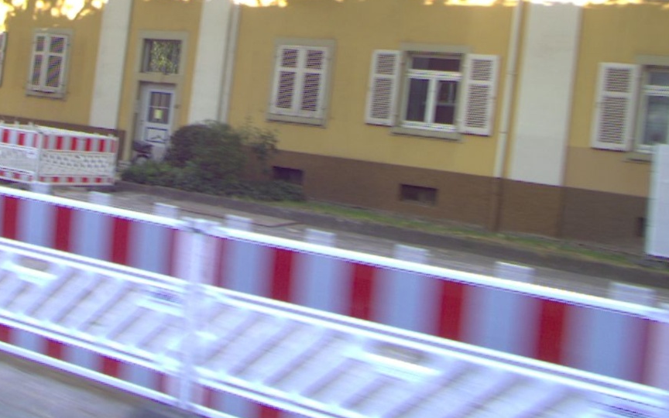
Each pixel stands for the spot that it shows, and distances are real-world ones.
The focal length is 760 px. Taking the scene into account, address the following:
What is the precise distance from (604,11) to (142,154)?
985cm

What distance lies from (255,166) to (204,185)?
1275 mm

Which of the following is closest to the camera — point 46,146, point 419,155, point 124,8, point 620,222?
point 46,146

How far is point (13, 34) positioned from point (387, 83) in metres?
11.4

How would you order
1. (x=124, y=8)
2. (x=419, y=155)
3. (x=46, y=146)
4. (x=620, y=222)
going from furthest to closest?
(x=124, y=8) → (x=419, y=155) → (x=620, y=222) → (x=46, y=146)

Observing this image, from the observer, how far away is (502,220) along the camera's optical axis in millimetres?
16359

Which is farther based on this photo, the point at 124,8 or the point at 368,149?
the point at 124,8

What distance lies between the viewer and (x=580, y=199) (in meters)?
15.9

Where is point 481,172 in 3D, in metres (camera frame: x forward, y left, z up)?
(16.58, -2.93, 0.75)

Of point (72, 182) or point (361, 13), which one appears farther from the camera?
point (361, 13)

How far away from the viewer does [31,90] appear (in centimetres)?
2065

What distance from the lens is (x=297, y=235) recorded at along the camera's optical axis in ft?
42.2

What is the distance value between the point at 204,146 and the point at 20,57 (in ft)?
29.2

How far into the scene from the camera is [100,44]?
65.0 feet

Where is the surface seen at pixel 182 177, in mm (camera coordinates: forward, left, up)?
(15415, 3099, 590)

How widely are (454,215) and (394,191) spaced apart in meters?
1.31

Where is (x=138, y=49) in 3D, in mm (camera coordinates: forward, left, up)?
(19269, 5100, 4000)

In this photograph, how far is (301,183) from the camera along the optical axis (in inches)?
711

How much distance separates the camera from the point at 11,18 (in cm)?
2097

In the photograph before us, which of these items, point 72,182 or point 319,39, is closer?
point 72,182

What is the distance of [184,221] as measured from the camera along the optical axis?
12.5 metres

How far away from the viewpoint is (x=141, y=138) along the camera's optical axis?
19.6 m

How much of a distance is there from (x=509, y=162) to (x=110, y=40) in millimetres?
10482
